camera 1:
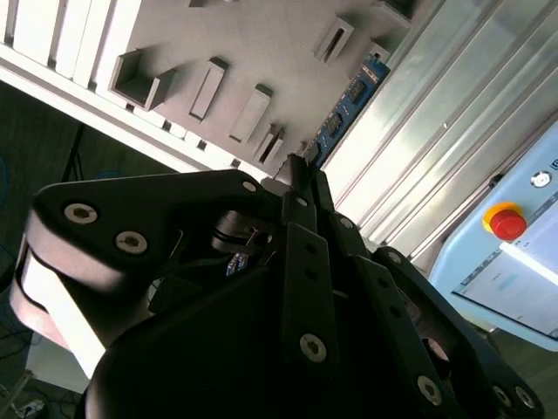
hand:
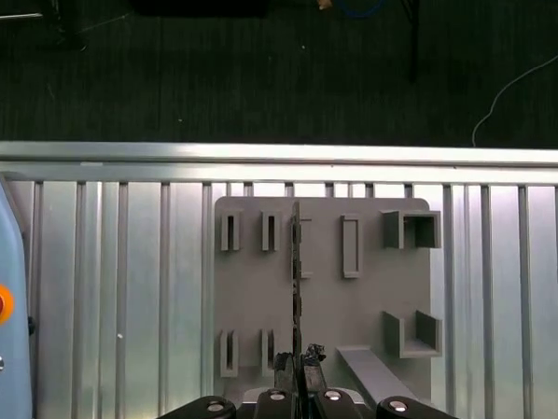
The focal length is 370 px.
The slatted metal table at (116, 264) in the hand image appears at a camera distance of 13.5 in.
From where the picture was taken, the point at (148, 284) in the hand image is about 13.6 in away.
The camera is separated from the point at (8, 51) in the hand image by 44.7 in.
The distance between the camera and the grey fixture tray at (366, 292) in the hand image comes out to 13.9 in.
